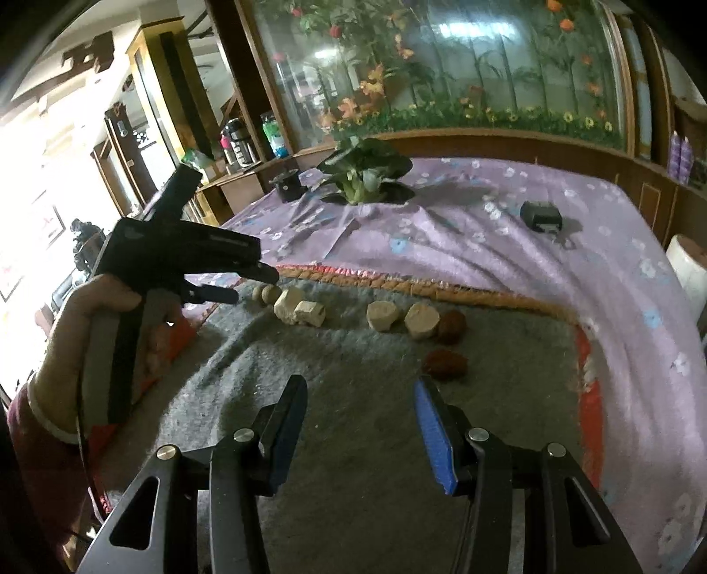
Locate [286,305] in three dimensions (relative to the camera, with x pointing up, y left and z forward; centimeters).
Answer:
(0.7, 6.4, 24.2)

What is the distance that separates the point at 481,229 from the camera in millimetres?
300

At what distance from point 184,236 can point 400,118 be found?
4.294 feet

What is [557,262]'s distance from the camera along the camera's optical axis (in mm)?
226

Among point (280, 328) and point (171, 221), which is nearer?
point (171, 221)

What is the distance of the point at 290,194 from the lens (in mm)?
556

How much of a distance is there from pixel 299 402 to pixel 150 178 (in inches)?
162.00

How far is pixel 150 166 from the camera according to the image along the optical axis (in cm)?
269.5

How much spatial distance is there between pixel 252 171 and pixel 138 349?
1606mm

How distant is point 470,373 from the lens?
0.173 metres

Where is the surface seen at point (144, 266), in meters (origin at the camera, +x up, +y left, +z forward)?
(0.030, 0.134, 0.132)

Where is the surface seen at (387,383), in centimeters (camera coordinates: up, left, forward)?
(-4.9, -2.2, 18.7)

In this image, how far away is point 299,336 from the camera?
0.793 feet

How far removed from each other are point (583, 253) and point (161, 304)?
41.2 centimetres

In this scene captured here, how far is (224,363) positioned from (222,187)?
1.806 metres

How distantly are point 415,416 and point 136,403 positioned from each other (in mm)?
295

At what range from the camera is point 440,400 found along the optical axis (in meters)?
0.095

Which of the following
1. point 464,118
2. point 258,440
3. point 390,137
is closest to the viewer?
point 258,440

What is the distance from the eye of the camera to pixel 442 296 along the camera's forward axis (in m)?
0.222

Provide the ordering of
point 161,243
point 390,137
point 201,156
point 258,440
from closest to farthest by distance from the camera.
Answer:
point 258,440 → point 161,243 → point 390,137 → point 201,156

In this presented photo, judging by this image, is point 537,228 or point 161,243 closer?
point 161,243

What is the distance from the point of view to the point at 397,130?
1.086 m

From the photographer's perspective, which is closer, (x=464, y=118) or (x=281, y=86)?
(x=464, y=118)
